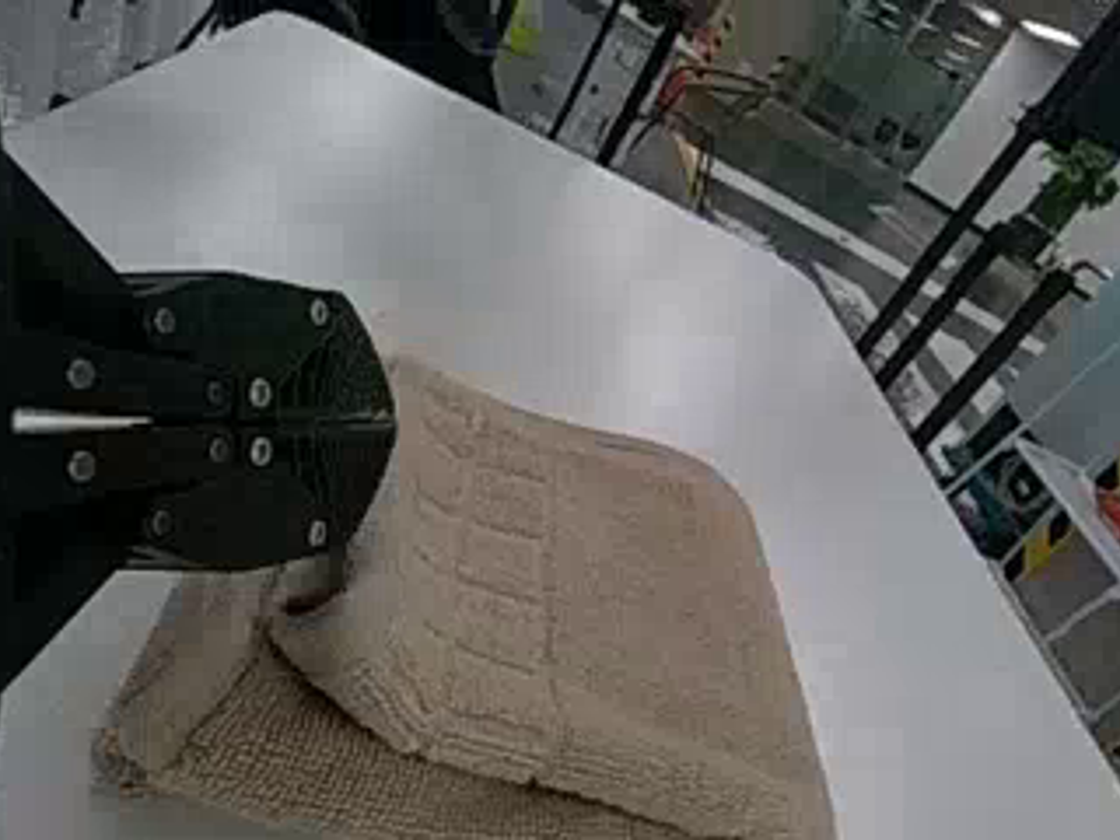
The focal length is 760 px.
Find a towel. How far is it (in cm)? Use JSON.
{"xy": [530, 687], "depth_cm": 22.1}
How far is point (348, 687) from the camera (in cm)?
19.6
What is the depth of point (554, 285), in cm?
51.8
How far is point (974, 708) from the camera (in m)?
0.38
